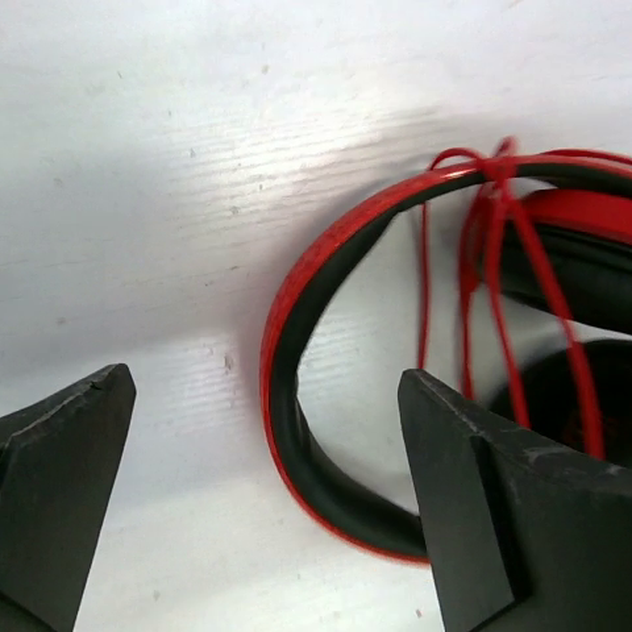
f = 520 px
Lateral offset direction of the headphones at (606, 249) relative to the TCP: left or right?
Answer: It's right for the headphones at (606, 249).
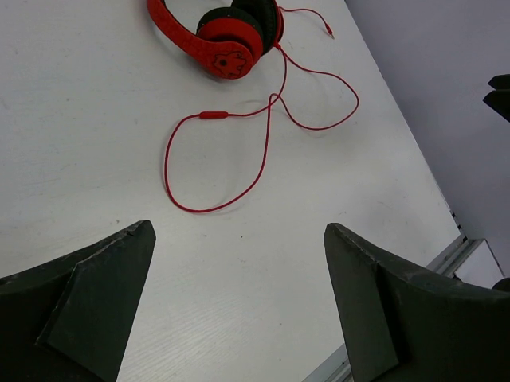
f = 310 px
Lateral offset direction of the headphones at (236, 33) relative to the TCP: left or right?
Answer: It's left for the headphones at (236, 33).
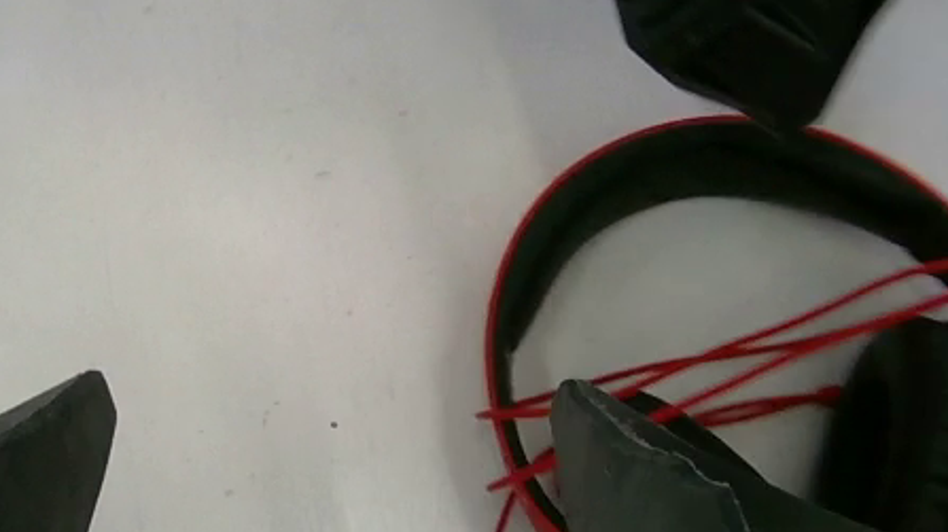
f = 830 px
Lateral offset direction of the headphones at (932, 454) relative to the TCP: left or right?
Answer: It's right for the headphones at (932, 454).
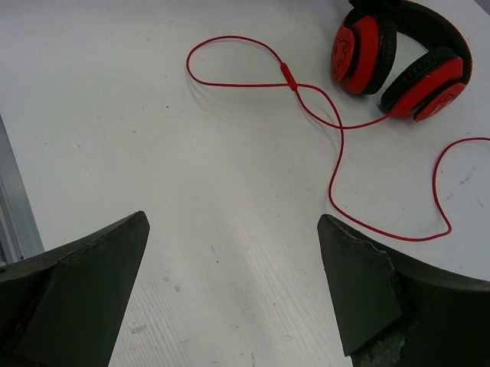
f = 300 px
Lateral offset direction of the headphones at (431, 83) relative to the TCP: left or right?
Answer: It's right for the headphones at (431, 83).
